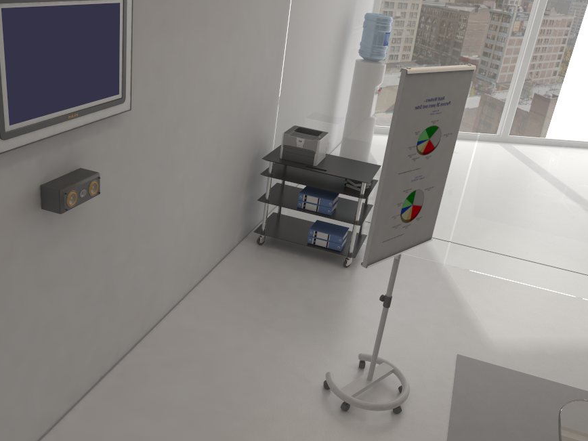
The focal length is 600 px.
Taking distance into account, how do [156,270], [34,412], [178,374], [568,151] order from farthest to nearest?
[568,151]
[156,270]
[178,374]
[34,412]

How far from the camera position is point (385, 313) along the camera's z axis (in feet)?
12.0

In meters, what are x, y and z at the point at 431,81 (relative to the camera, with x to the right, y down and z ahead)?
(0.69, -0.70, 3.04)

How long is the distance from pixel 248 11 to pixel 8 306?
290 cm

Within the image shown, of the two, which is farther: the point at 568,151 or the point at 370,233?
the point at 568,151

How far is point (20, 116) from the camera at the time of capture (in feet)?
7.91

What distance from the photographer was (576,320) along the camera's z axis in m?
5.17

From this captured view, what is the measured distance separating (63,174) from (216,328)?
6.16 ft

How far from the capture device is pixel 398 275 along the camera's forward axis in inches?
216

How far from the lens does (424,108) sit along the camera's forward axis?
10.1ft

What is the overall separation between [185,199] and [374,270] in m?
2.05

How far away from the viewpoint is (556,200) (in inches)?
210

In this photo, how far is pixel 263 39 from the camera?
504cm

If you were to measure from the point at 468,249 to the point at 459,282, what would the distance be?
0.38 metres

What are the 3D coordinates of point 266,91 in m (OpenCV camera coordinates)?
(-0.25, -1.15, 5.42)

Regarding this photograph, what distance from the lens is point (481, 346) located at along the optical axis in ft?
15.1

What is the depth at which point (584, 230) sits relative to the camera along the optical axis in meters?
5.34

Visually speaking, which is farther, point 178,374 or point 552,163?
point 552,163

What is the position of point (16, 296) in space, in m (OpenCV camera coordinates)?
(-1.27, 0.35, 2.73)

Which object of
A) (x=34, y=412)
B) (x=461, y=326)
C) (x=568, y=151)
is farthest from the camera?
(x=568, y=151)

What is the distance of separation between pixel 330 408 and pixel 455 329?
1521 mm

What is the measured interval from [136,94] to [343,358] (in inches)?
88.5

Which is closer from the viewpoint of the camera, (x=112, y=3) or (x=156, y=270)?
(x=112, y=3)
